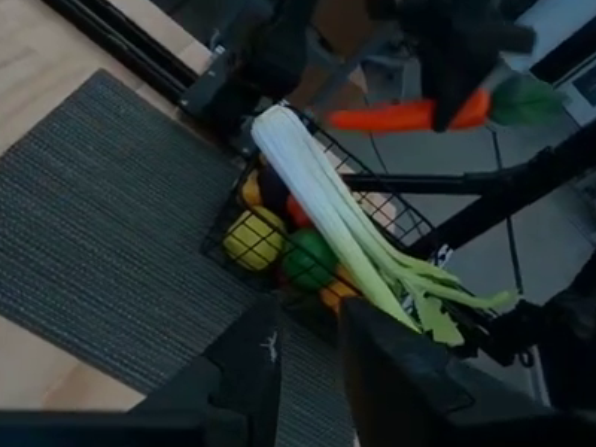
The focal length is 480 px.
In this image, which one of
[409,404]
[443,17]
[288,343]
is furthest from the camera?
[288,343]

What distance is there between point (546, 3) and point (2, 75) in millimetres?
5699

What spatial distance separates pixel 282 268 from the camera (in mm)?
559

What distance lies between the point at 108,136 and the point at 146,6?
0.324 m

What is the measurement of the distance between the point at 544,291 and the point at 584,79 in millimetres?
3096

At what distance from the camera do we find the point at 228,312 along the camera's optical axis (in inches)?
21.35

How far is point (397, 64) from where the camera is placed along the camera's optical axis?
376.4cm

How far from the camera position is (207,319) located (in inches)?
20.42

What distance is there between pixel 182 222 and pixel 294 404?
0.246 m

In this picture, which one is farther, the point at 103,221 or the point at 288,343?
the point at 288,343

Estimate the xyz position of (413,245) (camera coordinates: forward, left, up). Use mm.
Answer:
(754, -176, -34)

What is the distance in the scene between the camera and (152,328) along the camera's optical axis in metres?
0.470

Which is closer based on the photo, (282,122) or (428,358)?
(428,358)

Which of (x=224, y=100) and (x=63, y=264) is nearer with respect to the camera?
(x=63, y=264)

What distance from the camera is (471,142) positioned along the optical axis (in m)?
4.268

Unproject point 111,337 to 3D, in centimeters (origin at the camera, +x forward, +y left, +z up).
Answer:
(43.7, 17.5, -10.6)

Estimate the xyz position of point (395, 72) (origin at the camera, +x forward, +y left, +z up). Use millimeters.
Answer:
(3762, -740, 1156)

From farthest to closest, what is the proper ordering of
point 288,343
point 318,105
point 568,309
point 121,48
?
1. point 318,105
2. point 568,309
3. point 121,48
4. point 288,343

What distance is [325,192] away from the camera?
0.513m

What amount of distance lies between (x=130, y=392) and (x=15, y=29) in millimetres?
459

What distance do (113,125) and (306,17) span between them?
0.903ft

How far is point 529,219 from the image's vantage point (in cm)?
415.4

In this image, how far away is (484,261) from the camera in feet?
10.339
